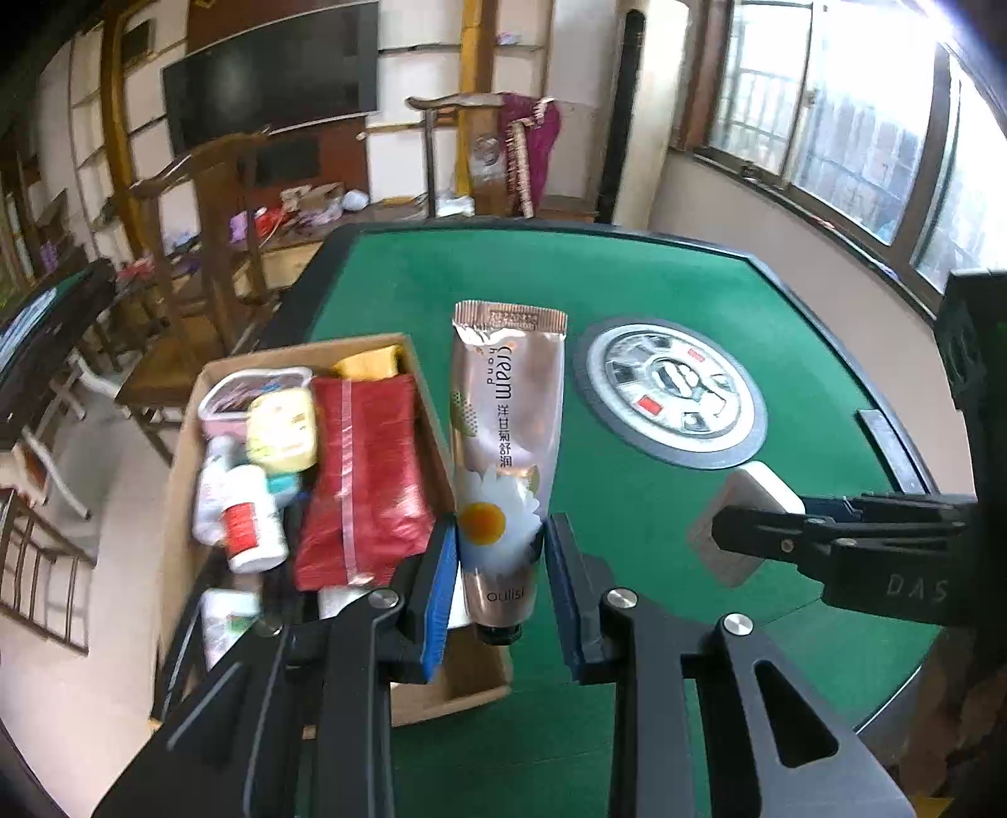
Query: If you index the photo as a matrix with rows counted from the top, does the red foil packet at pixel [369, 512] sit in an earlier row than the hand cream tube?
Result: no
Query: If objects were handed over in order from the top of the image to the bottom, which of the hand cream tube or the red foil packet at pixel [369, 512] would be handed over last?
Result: the red foil packet
